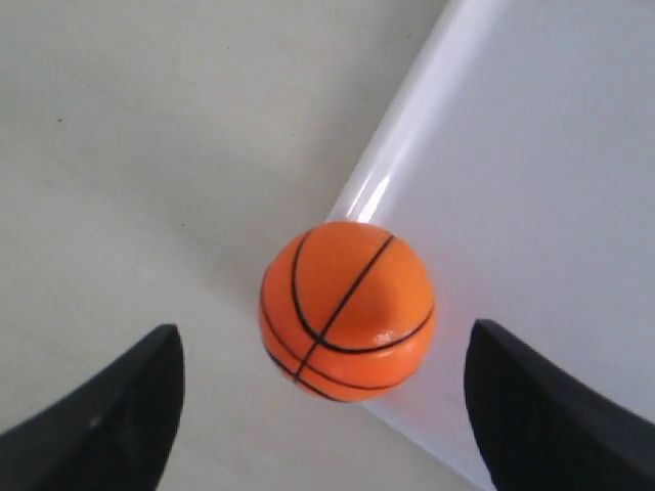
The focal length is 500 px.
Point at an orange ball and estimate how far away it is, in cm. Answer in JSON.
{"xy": [346, 309], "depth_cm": 14.2}
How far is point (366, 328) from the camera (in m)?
0.14
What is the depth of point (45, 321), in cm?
25.2
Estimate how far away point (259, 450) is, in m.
0.20
